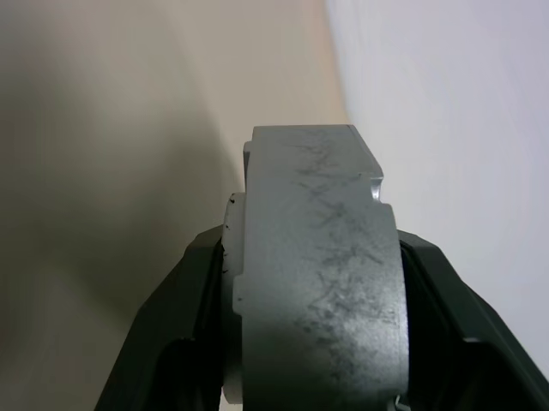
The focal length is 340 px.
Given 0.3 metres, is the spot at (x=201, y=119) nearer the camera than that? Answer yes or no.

Yes.

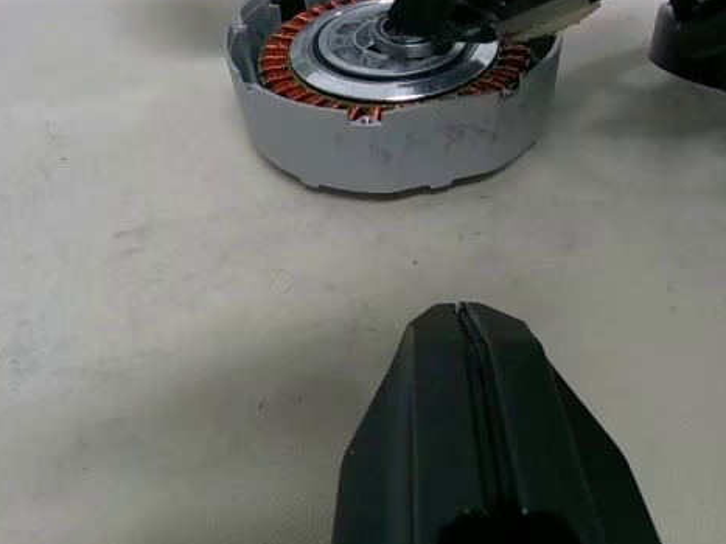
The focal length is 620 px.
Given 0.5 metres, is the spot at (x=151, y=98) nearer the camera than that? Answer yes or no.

Yes.

